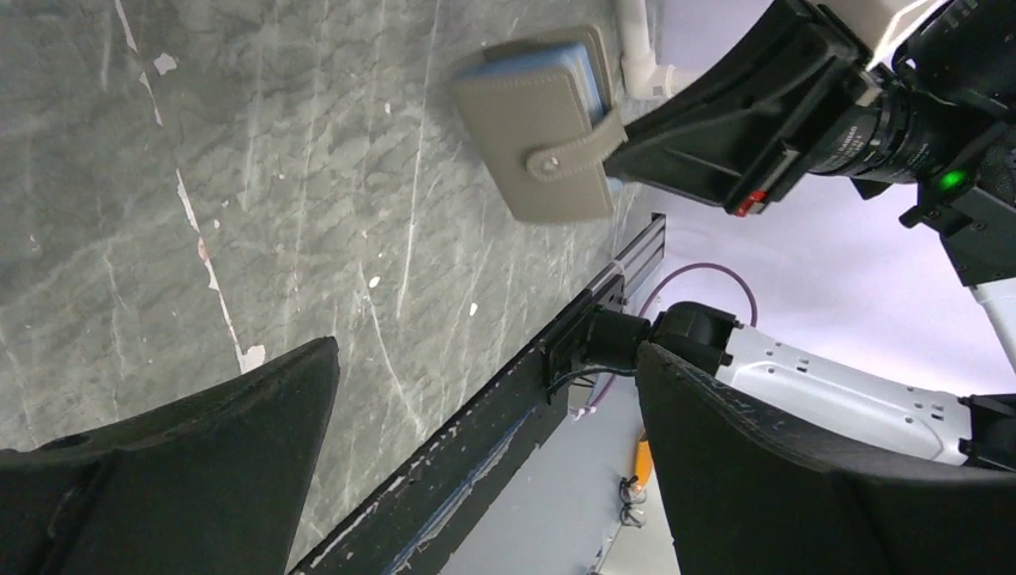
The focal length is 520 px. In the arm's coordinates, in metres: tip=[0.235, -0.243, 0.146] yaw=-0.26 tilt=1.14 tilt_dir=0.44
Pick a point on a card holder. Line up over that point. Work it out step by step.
Card holder: at (540, 116)
Going straight down, the gripper lands at: (218, 286)
Gap right in the image ≈ 0.121 m
Gap up in the image ≈ 0.073 m
Image right, in the arm's axes = (cos(yaw), sin(yaw)) = (cos(-0.26), sin(-0.26)) = (0.966, -0.257)
Image up, in the arm's axes = (-sin(yaw), cos(yaw)) = (0.257, 0.966)
Move = gap right × image right + gap up × image up = 0.121 × (0.966, -0.257) + 0.073 × (0.257, 0.966) = (0.136, 0.039) m
Goal = tip + move = (0.235, -0.243) + (0.136, 0.039) = (0.371, -0.204) m
Length of the move = √(0.136² + 0.039²) = 0.141 m
Lined up to begin with (within 0.02 m)? 0.141 ≥ 0.02, so no
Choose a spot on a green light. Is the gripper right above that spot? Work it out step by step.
Green light: at (954, 179)
Going straight down, the gripper lands at: (218, 286)
Gap right in the image ≈ 0.266 m
Gap up in the image ≈ 0.044 m
Image right, in the arm's axes = (cos(yaw), sin(yaw)) = (cos(-0.26), sin(-0.26)) = (0.966, -0.257)
Image up, in the arm's axes = (-sin(yaw), cos(yaw)) = (0.257, 0.966)
Move = gap right × image right + gap up × image up = 0.266 × (0.966, -0.257) + 0.044 × (0.257, 0.966) = (0.268, -0.026) m
Goal = tip + move = (0.235, -0.243) + (0.268, -0.026) = (0.503, -0.269) m
Length of the move = √(0.268² + (-0.026)²) = 0.269 m
Lined up (within 0.02 m)? 0.269 ≥ 0.02, so no
